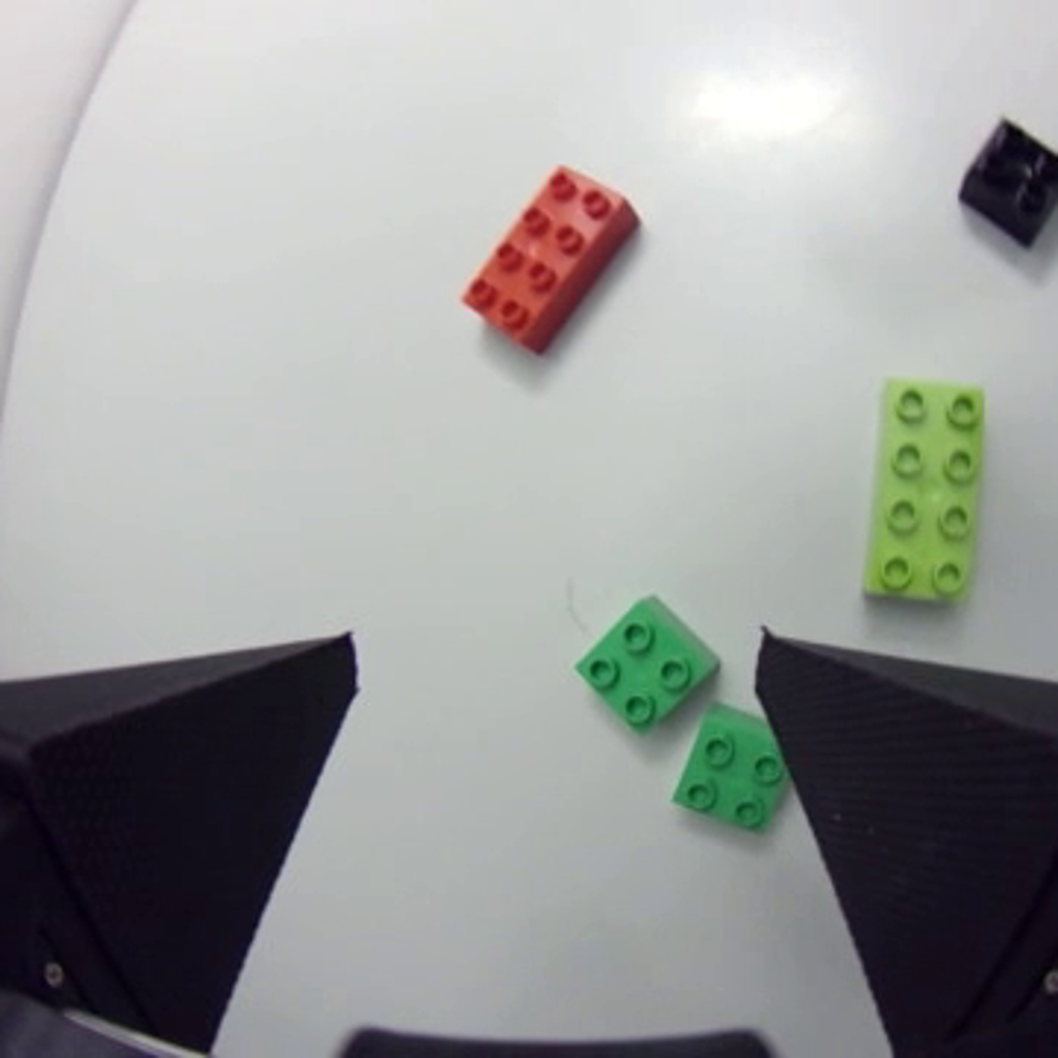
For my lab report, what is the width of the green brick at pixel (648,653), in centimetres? 3.5 centimetres
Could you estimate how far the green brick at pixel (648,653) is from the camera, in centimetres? 19.7 centimetres
